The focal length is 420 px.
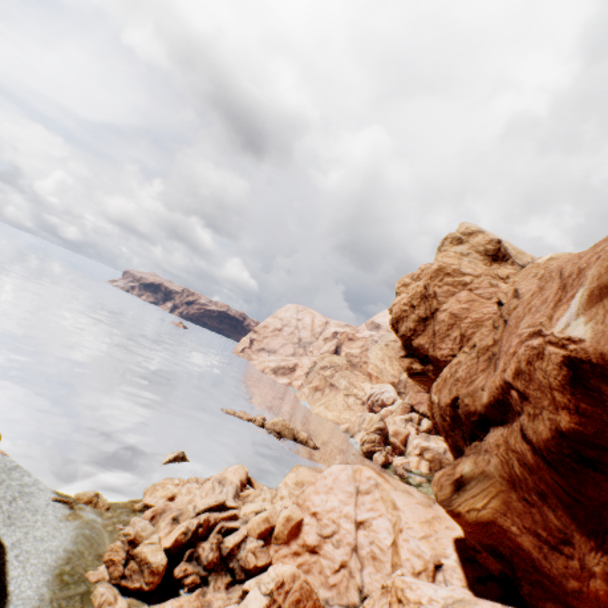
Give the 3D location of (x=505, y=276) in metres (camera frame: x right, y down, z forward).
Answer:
(24.99, -3.06, 56.09)

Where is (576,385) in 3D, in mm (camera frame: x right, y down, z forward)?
(7771, 2425, 12761)

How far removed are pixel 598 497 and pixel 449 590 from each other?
28.4ft

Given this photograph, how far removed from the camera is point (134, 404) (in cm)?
5266

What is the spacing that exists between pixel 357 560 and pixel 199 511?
9.67 metres

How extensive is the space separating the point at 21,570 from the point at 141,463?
62.8 ft

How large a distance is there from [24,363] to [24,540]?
3622 cm

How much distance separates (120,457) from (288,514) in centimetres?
2004

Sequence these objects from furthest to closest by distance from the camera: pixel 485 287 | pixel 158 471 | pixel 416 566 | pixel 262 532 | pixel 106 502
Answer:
1. pixel 485 287
2. pixel 158 471
3. pixel 106 502
4. pixel 262 532
5. pixel 416 566

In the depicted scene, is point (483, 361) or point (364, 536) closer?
point (483, 361)

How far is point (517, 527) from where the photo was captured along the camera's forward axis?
15061mm

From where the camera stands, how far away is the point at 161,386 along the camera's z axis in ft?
219

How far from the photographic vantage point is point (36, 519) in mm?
22394

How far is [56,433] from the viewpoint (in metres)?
35.7

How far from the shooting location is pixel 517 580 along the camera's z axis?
16.0 metres

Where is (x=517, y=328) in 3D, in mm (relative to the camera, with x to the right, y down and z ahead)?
(7987, 1035, 16798)

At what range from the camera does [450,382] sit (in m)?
22.4

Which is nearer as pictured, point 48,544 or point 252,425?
point 48,544

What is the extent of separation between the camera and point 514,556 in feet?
51.0

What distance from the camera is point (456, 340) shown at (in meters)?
49.7

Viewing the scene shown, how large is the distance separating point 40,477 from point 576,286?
3360cm

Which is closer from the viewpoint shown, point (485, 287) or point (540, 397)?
point (540, 397)

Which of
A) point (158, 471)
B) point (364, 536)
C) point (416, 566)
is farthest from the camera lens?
point (158, 471)
